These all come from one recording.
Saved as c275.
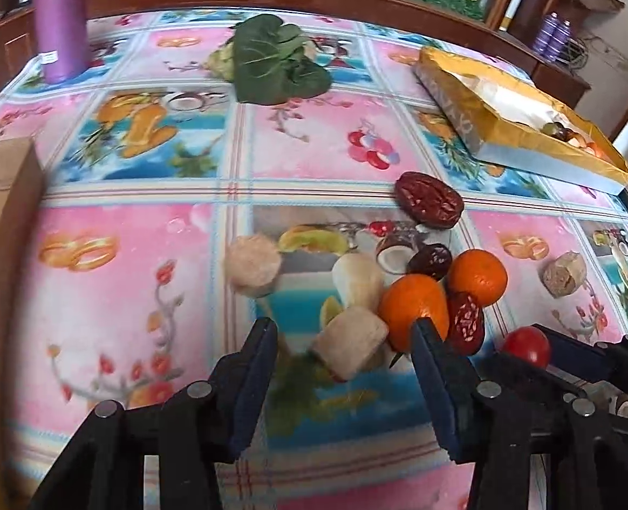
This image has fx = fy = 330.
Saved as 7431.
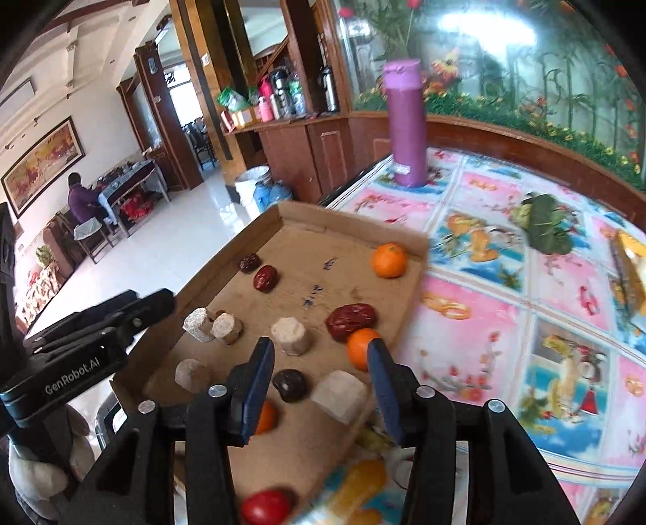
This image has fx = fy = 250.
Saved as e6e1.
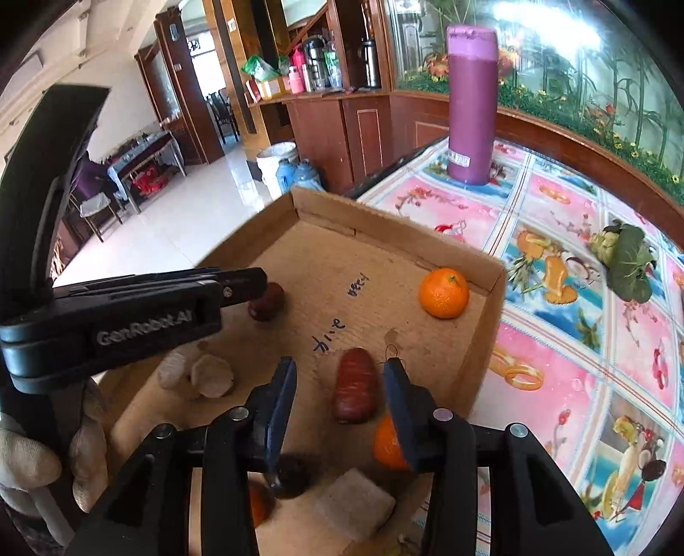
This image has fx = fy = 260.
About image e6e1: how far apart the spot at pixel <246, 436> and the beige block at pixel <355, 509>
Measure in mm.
I'd say 67 millimeters.
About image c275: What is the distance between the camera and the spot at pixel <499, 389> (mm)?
It's roughly 72 millimeters from the lens.
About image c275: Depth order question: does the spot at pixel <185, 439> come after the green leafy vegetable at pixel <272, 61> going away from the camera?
No
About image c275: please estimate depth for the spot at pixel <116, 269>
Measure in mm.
The depth is 147 millimeters.
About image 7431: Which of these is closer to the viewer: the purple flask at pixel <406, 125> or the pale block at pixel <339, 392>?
I'd say the pale block.
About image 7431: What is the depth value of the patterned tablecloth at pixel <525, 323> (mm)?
It's 176 millimeters away.
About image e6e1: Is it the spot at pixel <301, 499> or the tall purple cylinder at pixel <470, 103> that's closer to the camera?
Looks like the spot at pixel <301, 499>.
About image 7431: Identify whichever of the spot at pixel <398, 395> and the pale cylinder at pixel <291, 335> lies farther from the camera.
The pale cylinder at pixel <291, 335> is further.
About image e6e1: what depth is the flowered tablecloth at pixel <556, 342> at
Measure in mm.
Depth: 148 millimeters.
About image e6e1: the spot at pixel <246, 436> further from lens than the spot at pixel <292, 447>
No
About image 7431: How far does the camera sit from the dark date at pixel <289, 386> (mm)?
167 millimeters.
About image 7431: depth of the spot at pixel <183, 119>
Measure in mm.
It's 3146 millimeters away.
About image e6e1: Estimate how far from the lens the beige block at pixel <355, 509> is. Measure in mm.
Its depth is about 89 millimeters.
